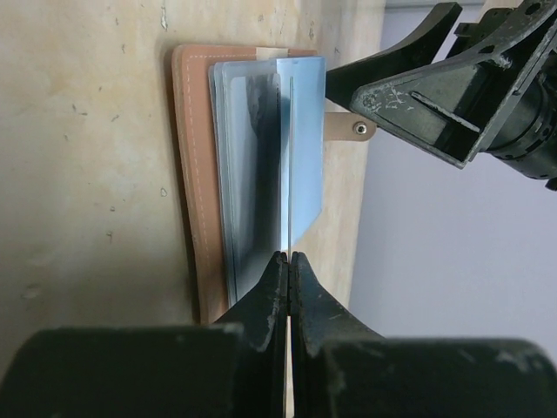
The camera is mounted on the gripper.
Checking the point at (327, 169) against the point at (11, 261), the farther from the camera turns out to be the point at (327, 169).
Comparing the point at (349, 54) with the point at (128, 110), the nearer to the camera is the point at (128, 110).
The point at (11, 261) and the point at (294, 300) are 5.9 centimeters apart.
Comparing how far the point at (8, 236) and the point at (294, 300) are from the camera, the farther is the point at (294, 300).
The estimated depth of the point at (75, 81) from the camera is 7.7 centimeters.
